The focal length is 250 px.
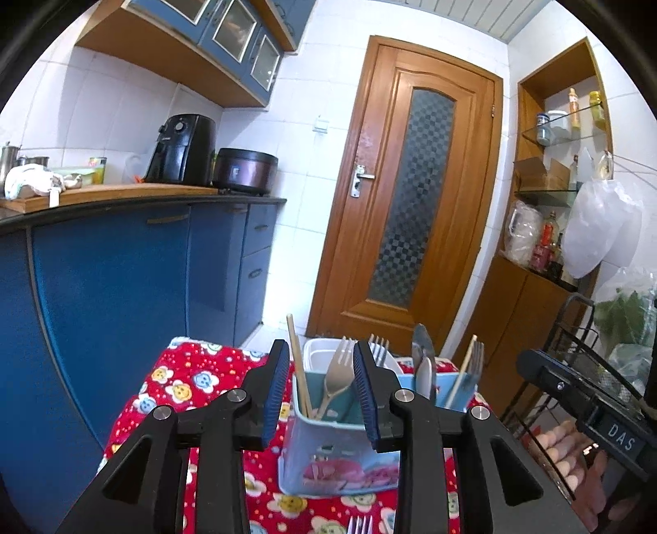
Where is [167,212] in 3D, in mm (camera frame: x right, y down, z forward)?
(-377, -167, 515)

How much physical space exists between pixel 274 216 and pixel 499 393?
140.4 centimetres

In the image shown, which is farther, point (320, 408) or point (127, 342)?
point (127, 342)

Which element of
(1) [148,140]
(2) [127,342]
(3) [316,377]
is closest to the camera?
(3) [316,377]

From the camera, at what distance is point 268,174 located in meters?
1.101

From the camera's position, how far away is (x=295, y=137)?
4.060 ft

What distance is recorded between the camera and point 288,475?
0.187m

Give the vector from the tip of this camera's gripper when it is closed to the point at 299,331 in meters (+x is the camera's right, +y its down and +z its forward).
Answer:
(-0.154, 0.278, 1.448)

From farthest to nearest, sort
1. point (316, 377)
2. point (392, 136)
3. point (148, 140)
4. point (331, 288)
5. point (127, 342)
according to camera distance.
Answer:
1. point (331, 288)
2. point (392, 136)
3. point (148, 140)
4. point (127, 342)
5. point (316, 377)

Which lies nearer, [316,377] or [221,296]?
[316,377]

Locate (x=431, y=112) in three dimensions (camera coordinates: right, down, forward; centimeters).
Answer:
(60.0, -93.7, 108.5)

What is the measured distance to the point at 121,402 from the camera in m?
0.430

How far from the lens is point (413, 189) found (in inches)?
48.70

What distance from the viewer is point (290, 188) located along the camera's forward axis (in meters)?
1.329

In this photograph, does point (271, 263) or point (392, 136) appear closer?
point (392, 136)

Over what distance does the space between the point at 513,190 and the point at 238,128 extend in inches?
62.48

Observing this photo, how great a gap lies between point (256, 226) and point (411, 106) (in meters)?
1.065

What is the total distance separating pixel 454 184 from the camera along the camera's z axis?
1183mm

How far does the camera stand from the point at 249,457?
0.231 metres

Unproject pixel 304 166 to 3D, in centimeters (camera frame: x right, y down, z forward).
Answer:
(-10.6, -62.9, 128.2)

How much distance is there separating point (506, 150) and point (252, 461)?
1716 mm

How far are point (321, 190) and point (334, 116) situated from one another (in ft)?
1.438

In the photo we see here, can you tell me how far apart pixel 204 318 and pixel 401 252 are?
1.039 metres

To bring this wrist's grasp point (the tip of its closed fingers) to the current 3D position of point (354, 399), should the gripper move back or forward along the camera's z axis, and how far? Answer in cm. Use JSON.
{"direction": "forward", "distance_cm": 8.7}

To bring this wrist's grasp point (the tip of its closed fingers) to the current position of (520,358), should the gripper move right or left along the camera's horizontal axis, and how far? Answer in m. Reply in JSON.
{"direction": "right", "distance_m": 0.127}

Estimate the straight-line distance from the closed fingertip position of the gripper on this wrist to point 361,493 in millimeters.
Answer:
204

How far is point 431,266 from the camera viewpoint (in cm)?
133.4
